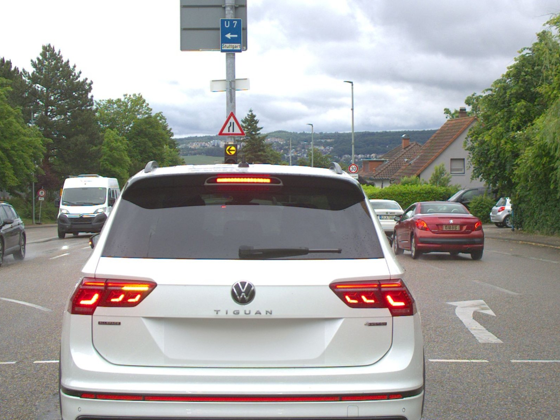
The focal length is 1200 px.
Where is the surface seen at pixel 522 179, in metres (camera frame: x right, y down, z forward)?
(9.75, -1.21, 48.25)

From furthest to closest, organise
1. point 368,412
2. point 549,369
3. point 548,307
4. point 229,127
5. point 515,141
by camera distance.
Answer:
point 515,141
point 229,127
point 548,307
point 549,369
point 368,412

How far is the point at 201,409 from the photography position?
5.27m

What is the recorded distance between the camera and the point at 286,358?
5.41 metres

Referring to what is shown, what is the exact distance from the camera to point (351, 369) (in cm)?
542

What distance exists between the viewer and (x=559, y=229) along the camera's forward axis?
145 feet

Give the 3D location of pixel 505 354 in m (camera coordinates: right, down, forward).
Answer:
(2.17, 1.38, 11.54)

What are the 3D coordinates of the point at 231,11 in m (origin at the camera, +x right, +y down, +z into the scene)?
(-1.45, -5.87, 35.55)

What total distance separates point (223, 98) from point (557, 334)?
23039 millimetres

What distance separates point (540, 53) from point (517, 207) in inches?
353

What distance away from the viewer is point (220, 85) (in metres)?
35.5

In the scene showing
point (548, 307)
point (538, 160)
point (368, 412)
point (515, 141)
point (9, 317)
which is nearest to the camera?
point (368, 412)

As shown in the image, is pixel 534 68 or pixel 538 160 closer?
pixel 538 160

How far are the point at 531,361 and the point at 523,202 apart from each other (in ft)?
127

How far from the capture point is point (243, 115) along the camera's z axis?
116 feet

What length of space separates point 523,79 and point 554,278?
26.9m

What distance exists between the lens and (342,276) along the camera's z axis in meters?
5.46

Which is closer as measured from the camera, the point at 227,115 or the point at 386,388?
the point at 386,388

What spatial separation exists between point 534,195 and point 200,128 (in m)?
17.1

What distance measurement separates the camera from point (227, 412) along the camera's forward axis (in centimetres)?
530

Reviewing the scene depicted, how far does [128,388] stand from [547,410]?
165 inches

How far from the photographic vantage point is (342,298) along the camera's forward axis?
543 cm

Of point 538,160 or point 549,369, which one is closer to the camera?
point 549,369
